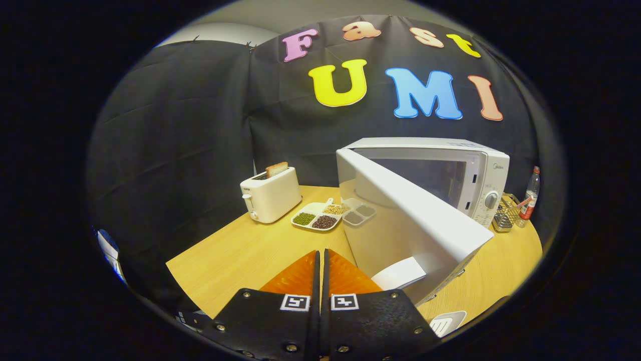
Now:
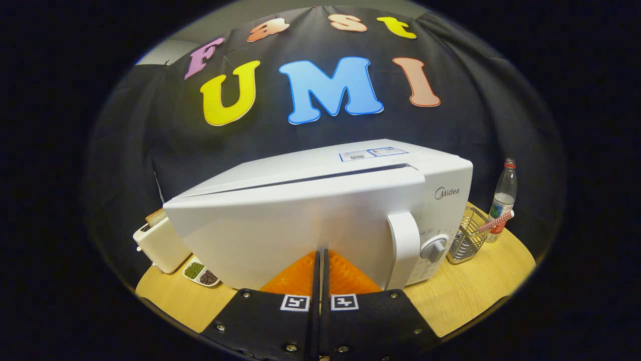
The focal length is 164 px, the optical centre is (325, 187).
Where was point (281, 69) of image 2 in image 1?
[387, 72]
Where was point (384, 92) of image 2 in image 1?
[462, 103]
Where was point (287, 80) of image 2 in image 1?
[392, 82]
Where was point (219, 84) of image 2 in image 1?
[329, 72]
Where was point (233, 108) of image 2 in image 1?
[346, 95]
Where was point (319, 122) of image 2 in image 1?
[416, 118]
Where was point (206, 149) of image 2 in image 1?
[316, 124]
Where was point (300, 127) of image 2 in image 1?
[402, 119]
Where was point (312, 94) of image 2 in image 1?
[412, 96]
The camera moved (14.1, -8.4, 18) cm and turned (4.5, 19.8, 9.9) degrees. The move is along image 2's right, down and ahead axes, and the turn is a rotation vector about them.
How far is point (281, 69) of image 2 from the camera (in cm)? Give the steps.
Match in image 1: (387, 72)
Lens distortion: too large to triangulate
Depth by eye ≈ 44.5 cm
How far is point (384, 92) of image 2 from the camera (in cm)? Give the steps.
Match in image 1: (462, 103)
Lens distortion: too large to triangulate
Depth by eye ≈ 47.2 cm
